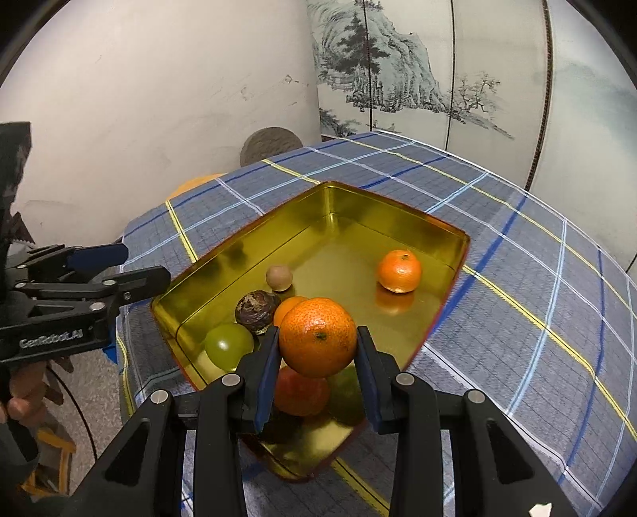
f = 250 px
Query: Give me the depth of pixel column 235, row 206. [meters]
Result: 0.350 m
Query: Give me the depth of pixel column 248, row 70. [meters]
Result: 1.121 m
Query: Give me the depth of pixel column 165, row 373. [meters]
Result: 0.169 m
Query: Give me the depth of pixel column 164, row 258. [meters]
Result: 0.279 m
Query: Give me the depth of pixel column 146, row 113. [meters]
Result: 0.936 m
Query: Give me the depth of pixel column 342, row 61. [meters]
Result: 1.054 m
